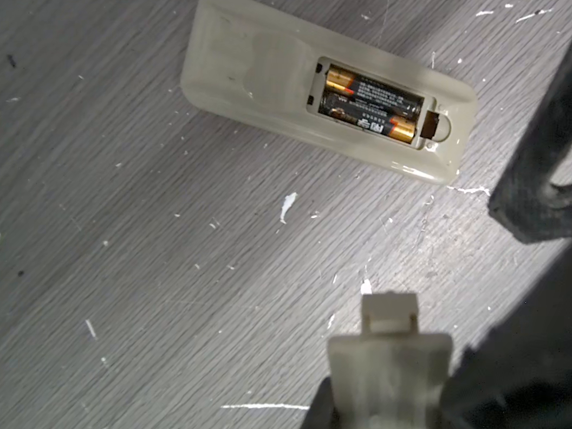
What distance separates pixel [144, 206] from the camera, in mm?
203 millimetres.
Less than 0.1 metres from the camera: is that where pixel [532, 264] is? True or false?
False.
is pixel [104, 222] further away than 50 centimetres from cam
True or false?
False.
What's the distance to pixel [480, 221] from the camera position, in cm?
18.0 centimetres.
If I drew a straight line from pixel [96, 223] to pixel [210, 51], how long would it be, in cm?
9.9 centimetres.
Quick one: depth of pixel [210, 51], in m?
0.164 metres.
